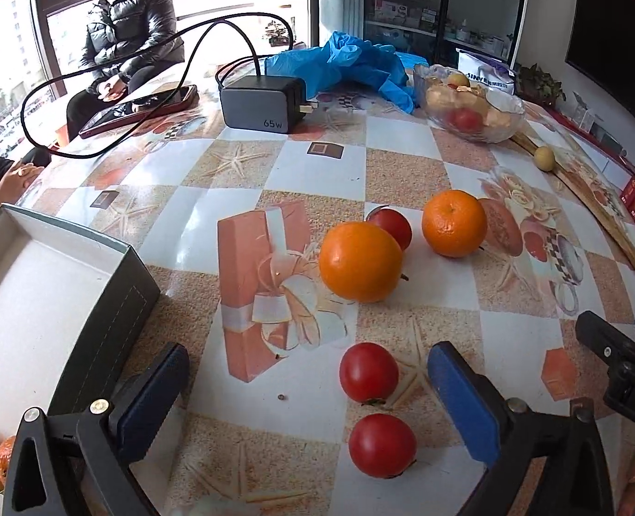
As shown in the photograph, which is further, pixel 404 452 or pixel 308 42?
pixel 308 42

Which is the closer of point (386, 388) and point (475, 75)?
point (386, 388)

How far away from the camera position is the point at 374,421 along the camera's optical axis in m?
0.08

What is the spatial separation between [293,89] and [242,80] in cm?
5.3

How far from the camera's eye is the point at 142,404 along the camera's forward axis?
0.07 metres

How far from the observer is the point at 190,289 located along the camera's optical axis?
12.8 cm

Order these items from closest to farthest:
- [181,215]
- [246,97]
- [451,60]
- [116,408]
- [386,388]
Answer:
1. [116,408]
2. [386,388]
3. [181,215]
4. [246,97]
5. [451,60]

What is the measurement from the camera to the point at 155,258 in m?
0.14

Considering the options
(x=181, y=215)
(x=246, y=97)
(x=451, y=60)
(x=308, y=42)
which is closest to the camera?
(x=181, y=215)

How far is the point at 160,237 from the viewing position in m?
0.15

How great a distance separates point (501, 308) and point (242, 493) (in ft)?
0.48

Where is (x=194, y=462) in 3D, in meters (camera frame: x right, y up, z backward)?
(-0.047, -0.079, -0.081)

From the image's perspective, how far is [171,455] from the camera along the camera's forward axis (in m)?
0.08

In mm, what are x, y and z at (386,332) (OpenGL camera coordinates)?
(30, -32, -118)

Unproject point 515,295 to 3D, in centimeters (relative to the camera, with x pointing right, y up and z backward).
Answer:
(11.1, -2.0, -13.0)

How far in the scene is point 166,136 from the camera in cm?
22.6

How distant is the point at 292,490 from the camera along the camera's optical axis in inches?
3.05

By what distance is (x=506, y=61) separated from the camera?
1080 mm

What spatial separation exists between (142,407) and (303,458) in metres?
0.06

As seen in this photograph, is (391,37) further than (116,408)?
Yes

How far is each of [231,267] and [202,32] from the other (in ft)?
5.46

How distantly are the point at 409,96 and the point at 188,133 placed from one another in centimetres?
21.6

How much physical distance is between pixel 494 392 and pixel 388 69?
336 mm
